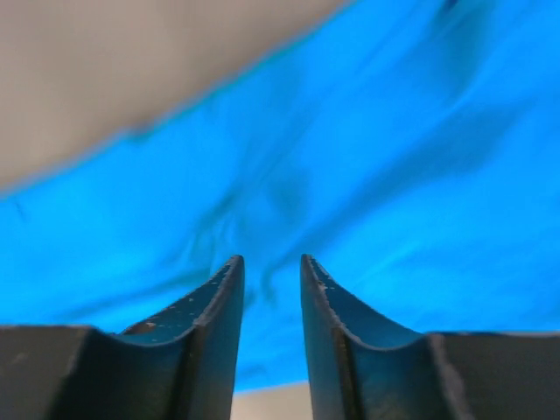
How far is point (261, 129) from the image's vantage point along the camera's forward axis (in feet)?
0.627

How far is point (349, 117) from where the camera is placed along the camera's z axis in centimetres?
17.8

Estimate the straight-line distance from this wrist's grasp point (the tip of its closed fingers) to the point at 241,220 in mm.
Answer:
71

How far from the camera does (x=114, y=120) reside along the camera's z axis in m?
0.213

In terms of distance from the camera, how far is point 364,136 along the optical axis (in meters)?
0.180

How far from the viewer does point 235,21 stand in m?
0.181

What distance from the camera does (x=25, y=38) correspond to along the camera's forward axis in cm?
20.5

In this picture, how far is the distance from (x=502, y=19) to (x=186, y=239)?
207 millimetres

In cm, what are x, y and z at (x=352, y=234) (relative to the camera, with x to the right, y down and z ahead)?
(4.3, 1.3, 20.5)

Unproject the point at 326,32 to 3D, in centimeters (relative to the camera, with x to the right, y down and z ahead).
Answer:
(2.3, -8.7, 16.5)

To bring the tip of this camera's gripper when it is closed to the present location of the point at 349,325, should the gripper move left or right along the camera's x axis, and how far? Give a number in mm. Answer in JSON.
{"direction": "right", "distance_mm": 19}

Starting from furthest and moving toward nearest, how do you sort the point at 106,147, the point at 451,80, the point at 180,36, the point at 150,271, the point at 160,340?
the point at 150,271 → the point at 106,147 → the point at 180,36 → the point at 451,80 → the point at 160,340

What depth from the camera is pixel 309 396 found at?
26.7 cm

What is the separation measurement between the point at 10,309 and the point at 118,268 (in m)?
0.122

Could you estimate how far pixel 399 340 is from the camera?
2.52 inches

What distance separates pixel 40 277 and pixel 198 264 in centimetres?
13.7

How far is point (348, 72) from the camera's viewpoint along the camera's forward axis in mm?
170

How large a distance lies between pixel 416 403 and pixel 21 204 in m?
0.289

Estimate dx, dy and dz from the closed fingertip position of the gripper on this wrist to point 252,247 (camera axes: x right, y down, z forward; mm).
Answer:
(-14, 2, 72)

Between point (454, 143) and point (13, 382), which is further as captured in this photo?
point (454, 143)

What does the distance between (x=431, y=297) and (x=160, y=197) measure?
18.2 cm

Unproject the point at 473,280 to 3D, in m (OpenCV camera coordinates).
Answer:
(0.115, 0.040, 0.202)

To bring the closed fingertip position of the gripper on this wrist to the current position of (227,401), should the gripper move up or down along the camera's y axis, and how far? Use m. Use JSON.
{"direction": "down", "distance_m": 0.035}

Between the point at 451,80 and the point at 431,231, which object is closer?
the point at 451,80

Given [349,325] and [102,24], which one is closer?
[349,325]

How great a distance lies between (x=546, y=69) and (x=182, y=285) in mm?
242

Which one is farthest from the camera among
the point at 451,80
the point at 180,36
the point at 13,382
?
the point at 180,36
